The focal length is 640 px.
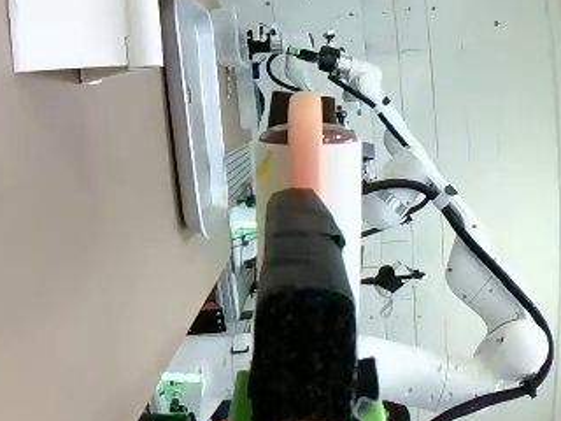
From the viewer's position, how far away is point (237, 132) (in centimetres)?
286.2

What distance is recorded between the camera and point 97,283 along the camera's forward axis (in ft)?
1.752

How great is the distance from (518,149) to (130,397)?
12.702ft

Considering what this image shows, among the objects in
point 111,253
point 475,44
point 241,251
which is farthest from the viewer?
point 475,44

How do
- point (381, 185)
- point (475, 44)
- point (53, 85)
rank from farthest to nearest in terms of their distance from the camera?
point (475, 44) > point (381, 185) > point (53, 85)

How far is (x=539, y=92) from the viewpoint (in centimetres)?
392.2

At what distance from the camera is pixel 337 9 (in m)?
4.041

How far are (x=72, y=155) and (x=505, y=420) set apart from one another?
451.4cm

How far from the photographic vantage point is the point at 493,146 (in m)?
4.033

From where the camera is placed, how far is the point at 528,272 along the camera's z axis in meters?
4.107

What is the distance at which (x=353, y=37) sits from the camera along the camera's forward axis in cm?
406.0

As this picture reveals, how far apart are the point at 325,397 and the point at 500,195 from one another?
4220 millimetres

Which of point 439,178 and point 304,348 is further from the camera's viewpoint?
point 439,178

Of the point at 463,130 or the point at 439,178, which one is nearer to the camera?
the point at 439,178

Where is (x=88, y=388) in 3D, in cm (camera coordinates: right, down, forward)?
(-15.5, 14.5, 48.8)

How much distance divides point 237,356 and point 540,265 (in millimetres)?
3483

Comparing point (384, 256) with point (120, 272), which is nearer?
point (120, 272)

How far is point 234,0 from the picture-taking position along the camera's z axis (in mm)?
4114

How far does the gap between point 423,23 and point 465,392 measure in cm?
332.7

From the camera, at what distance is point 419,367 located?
1102 mm

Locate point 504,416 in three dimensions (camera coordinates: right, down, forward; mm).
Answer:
(1642, 1506, 4311)

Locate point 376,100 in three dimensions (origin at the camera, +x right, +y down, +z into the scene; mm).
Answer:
(347, -394, 2261)

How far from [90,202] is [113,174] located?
0.239 ft
